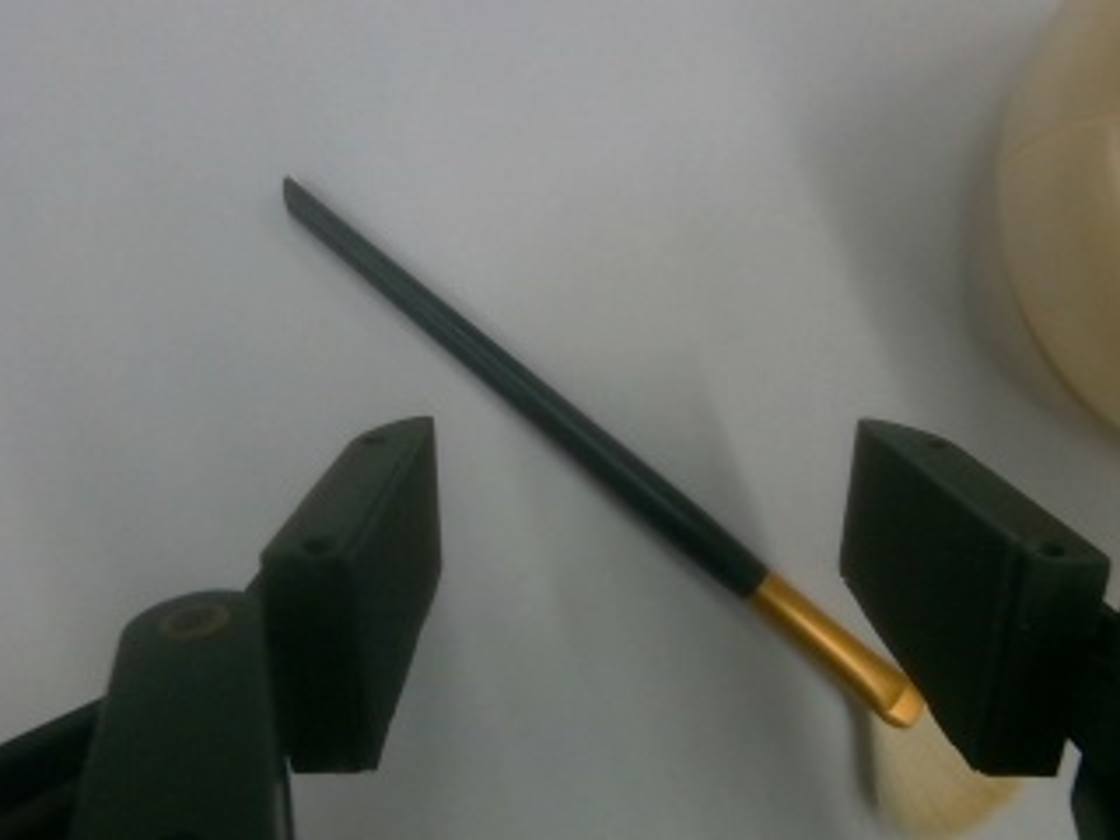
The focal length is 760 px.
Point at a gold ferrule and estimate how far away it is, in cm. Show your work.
Position in the image: (806, 628)
Endpoints: (761, 589), (918, 717)
Size in pixels = sqrt((918 - 761)^2 + (717 - 589)^2) = 203 px
Real size: about 3.6 cm
Distance from the camera = focal length * real size / size in pixels = 760 * 3.6 / 203 = 13.5 cm
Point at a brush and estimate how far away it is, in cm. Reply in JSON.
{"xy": [670, 512], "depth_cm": 13.4}
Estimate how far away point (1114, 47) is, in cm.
11.4
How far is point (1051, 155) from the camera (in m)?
0.123
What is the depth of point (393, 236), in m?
0.140
